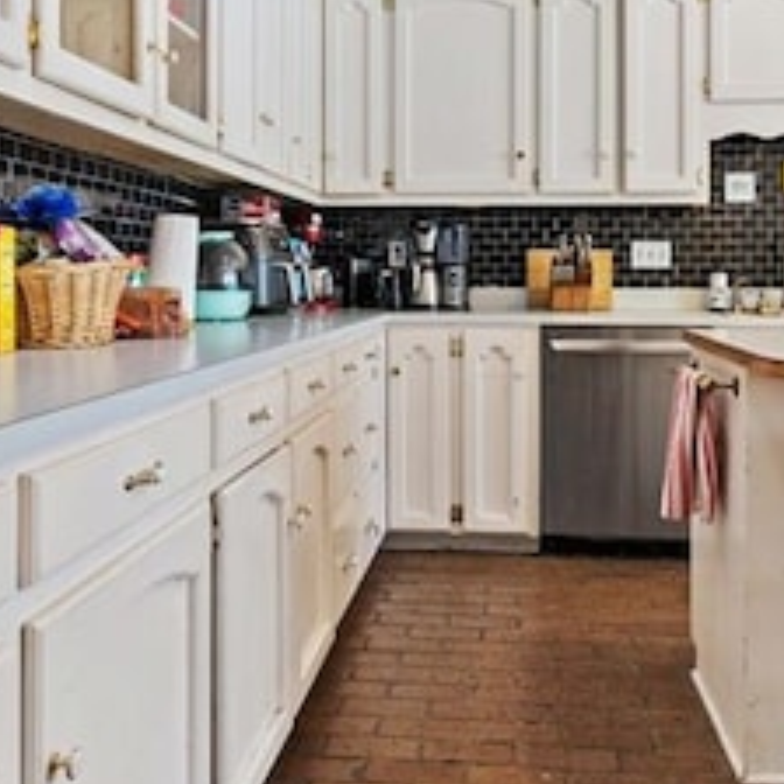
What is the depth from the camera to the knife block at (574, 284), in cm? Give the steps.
Edges: (525, 280), (613, 280)
Real size parallel to the image plane ~ 35.6 cm
Size in the image = 613 - 525 = 88 px
Focal length ~ 990 px
Distance from the camera = focal length * real size / size in the image = 990 * 35.6 / 88 = 400.5 cm
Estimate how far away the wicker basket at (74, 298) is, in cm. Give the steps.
Edges: (16, 285), (128, 285)
Real size parallel to the image plane ~ 20.7 cm
Size in the image = 128 - 16 = 112 px
Distance from the camera = focal length * real size / size in the image = 990 * 20.7 / 112 = 183.0 cm
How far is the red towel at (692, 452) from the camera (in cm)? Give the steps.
Edges: (693, 363), (688, 523)
Real size parallel to the image plane ~ 36.3 cm
Size in the image = sqrt((693 - 688)**2 + (523 - 363)**2) = 160 px
Distance from the camera = focal length * real size / size in the image = 990 * 36.3 / 160 = 224.6 cm
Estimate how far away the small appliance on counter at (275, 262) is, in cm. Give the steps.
Edges: (260, 221), (280, 313)
Real size parallel to the image plane ~ 30.4 cm
Size in the image = sqrt((280 - 260)**2 + (313 - 221)**2) = 94 px
Distance from the camera = focal length * real size / size in the image = 990 * 30.4 / 94 = 320.2 cm
